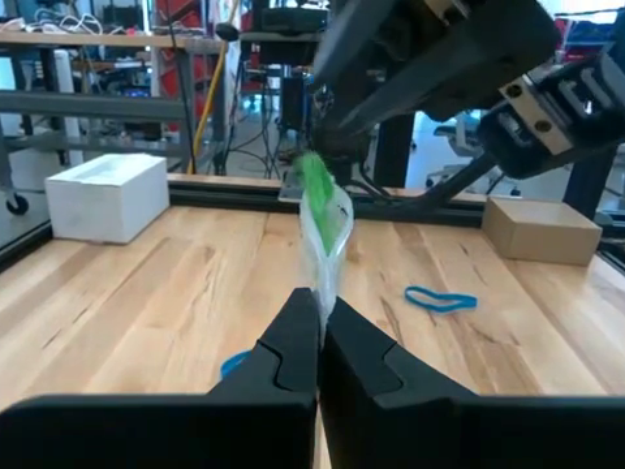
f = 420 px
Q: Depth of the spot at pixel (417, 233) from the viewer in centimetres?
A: 63.1
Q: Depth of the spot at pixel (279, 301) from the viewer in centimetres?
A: 43.5
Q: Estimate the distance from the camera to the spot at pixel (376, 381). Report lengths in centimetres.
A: 6.3
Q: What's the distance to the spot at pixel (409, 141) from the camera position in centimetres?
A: 104.7
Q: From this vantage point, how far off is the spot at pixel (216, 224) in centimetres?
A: 61.2
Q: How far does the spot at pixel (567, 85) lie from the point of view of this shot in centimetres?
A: 18.9
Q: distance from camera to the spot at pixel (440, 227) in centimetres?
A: 66.0
